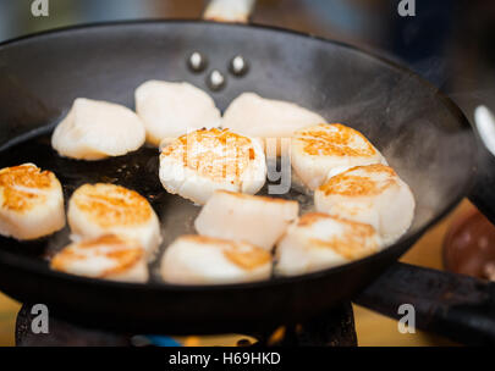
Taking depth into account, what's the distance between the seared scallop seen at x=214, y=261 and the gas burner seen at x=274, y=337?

roughly 2.3 inches

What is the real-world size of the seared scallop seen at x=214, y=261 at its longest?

roughly 1.8 inches

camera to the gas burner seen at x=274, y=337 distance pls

roughly 15.7 inches

